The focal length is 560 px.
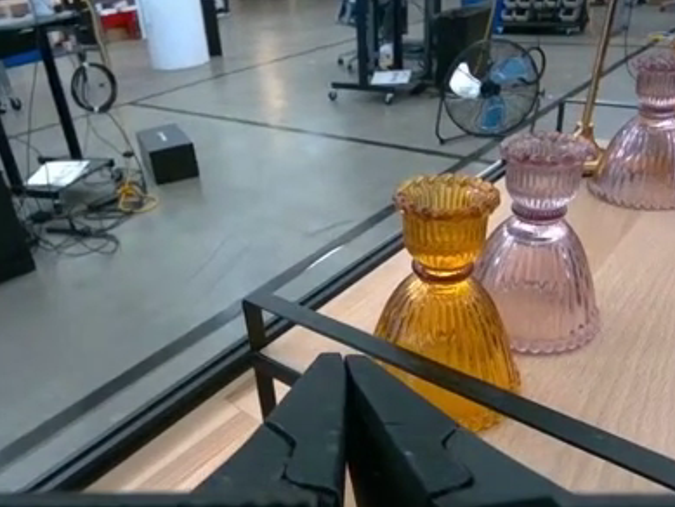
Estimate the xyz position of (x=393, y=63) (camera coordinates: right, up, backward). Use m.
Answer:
(0.388, 1.365, -4.158)

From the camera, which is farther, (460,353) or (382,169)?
(382,169)

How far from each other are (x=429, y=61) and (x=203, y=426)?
12.899 ft

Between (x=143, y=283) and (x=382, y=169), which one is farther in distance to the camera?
(x=382, y=169)

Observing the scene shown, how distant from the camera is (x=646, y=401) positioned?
0.216m

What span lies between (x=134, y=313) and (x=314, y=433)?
2.278 m

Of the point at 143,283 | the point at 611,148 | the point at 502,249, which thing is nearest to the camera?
the point at 502,249

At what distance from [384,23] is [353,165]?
4.588 ft

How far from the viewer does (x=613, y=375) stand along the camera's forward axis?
0.753ft

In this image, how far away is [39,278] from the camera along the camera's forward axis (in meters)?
2.528

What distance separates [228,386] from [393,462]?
0.416 m

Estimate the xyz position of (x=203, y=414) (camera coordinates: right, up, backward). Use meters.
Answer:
(-0.108, -0.129, -0.438)

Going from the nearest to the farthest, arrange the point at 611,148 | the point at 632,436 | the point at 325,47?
the point at 632,436, the point at 611,148, the point at 325,47

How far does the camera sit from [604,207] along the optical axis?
0.349 m

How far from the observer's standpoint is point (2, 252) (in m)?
2.434

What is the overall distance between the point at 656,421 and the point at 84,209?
3.365 meters

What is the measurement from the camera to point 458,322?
0.698ft

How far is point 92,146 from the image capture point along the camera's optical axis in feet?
12.412

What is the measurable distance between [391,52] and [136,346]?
3022mm

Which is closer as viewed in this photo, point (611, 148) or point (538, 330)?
point (538, 330)

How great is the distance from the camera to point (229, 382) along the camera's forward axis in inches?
18.43

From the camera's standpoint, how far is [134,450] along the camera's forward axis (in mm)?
408

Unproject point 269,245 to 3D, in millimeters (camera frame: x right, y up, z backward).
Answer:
(-312, 34, -2546)
